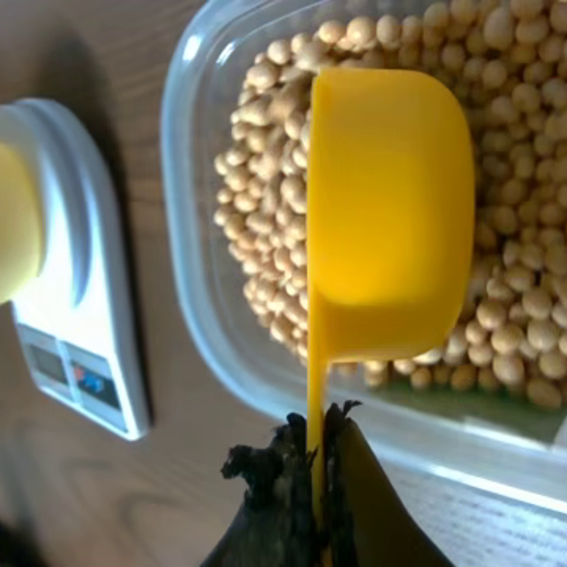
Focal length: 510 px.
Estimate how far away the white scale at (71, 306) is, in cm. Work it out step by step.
Physical size ≈ 21.8 cm
Edges: (37, 100), (94, 421)
Size in pixels = √((94 − 37)² + (421 − 100)²) = 326 px
Distance from the camera = focal length × physical size ÷ size in pixels = 510 × 21.8 ÷ 326 = 34.1 cm
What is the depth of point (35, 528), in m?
0.561
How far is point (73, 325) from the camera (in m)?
0.338
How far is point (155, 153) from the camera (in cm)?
28.1
